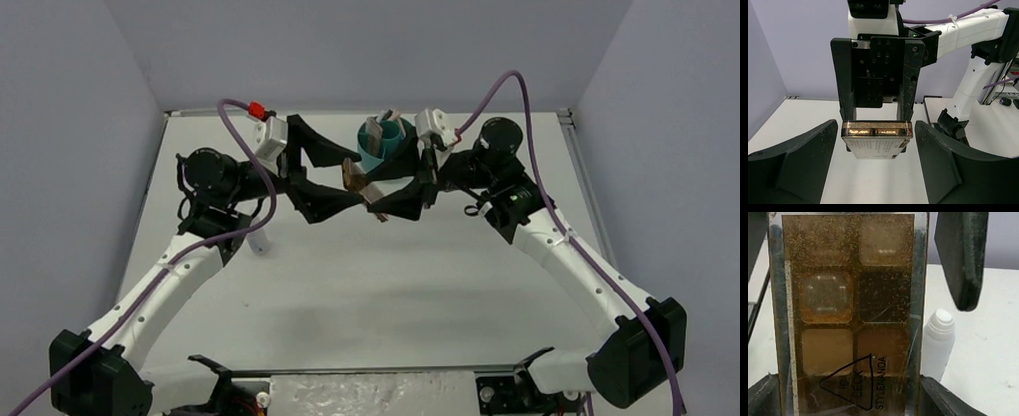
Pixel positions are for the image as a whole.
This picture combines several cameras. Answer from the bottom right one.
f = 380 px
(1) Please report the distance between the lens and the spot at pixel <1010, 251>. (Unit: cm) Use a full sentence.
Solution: In this image, the depth of the spot at pixel <1010, 251> is roughly 81.1 cm.
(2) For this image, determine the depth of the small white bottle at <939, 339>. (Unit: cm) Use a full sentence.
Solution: Measured from the camera, the small white bottle at <939, 339> is 47.0 cm away.
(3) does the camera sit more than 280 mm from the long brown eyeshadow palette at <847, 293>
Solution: no
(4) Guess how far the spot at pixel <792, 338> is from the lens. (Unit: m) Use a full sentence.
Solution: The spot at pixel <792, 338> sits 0.131 m from the camera.
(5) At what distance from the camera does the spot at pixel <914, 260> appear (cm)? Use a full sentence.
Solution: The depth of the spot at pixel <914, 260> is 12.7 cm.
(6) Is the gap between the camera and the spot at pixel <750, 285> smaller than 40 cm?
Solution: no
